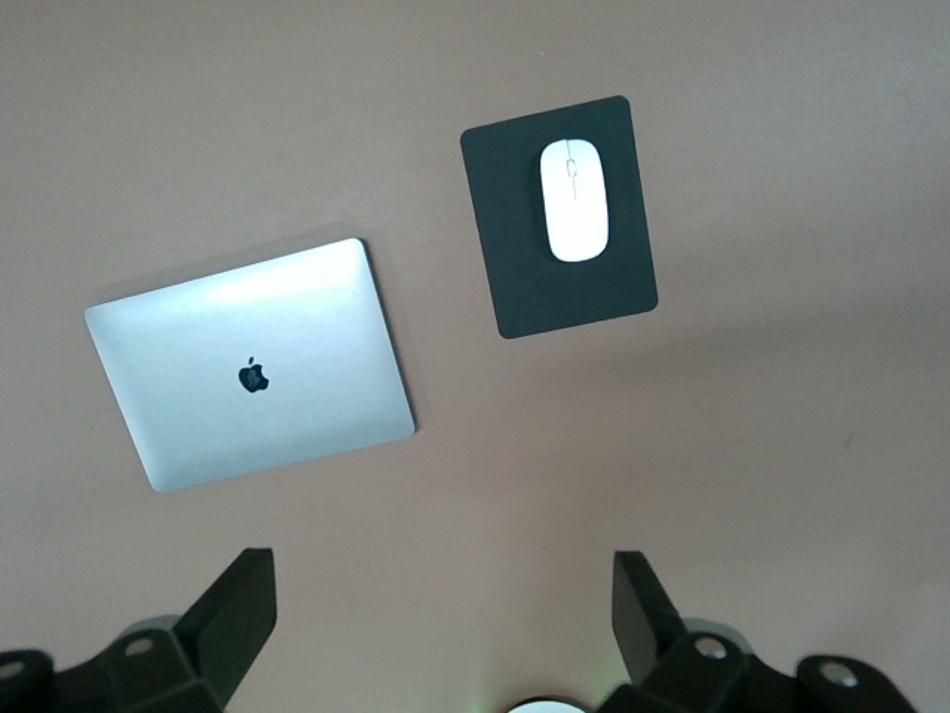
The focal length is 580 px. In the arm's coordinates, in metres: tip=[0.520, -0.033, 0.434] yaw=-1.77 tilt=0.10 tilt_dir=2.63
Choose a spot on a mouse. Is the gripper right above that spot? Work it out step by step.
Mouse: pixel (573, 199)
Spot straight below the gripper: (482, 345)
Gap right in the image ≈ 0.089 m
Gap up in the image ≈ 0.142 m
Image right, in the arm's axes = (cos(yaw), sin(yaw)) = (cos(-1.77), sin(-1.77)) = (-0.198, -0.980)
Image up, in the arm's axes = (-sin(yaw), cos(yaw)) = (0.980, -0.198)
Move = gap right × image right + gap up × image up = 0.089 × (-0.198, -0.980) + 0.142 × (0.980, -0.198) = (0.122, -0.115) m
Goal = tip + move = (0.520, -0.033) + (0.122, -0.115) = (0.642, -0.148) m
Length of the move = √(0.122² + (-0.115)²) = 0.168 m
Lined up (within 0.02 m)? 0.168 ≥ 0.02, so no
